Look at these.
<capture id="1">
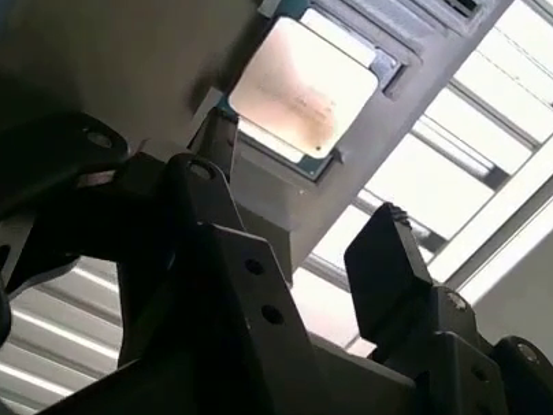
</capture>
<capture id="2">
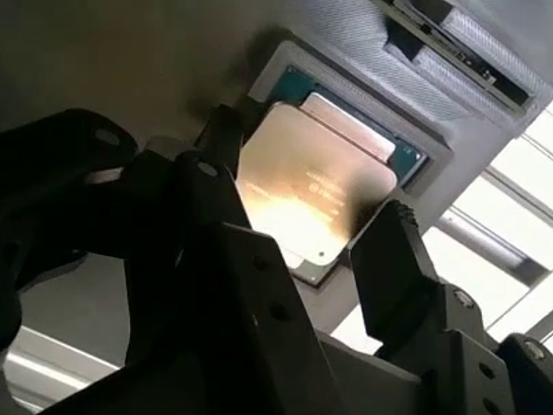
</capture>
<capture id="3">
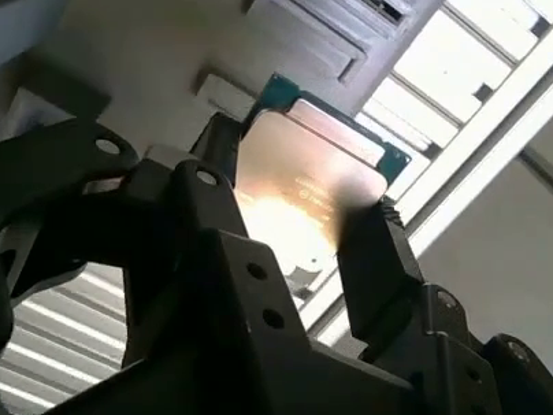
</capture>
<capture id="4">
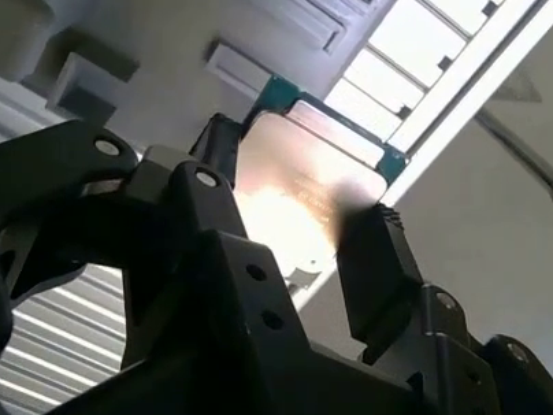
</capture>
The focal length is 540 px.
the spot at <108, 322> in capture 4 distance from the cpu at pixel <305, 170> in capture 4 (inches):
13.6
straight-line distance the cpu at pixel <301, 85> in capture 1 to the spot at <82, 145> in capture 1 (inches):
3.9
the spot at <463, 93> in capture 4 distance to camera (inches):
13.8
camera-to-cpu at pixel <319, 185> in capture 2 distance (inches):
5.9
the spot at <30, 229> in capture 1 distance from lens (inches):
3.6
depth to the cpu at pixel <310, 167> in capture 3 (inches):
5.4
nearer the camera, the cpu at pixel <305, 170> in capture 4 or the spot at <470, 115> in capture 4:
cpu at pixel <305, 170> in capture 4
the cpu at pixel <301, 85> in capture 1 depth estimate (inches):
7.3
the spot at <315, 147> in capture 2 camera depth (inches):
5.7
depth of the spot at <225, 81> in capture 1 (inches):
7.9
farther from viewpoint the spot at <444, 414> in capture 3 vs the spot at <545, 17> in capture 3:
spot at <545, 17> in capture 3
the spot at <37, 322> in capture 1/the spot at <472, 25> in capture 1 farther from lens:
spot at <37, 322> in capture 1
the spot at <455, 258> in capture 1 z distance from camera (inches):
9.9
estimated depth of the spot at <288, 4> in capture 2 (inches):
5.5
